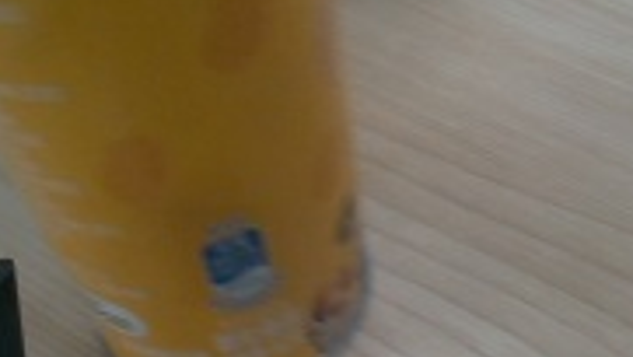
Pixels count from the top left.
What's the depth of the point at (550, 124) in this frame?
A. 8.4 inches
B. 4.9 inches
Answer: A
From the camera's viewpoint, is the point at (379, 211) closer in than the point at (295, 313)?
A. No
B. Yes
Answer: A
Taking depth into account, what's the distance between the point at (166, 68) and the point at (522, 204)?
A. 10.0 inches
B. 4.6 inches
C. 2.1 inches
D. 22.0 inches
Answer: B
